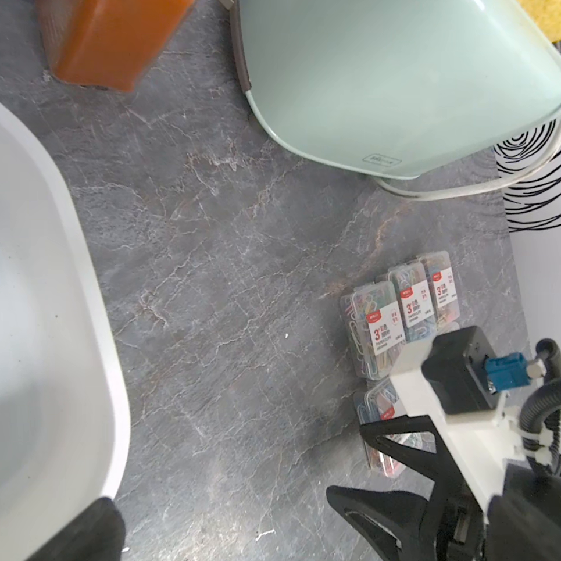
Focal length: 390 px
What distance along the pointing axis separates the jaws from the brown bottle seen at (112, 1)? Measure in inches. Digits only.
4.9
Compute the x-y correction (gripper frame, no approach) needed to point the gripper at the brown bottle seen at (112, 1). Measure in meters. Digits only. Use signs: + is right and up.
(-0.075, 0.115)
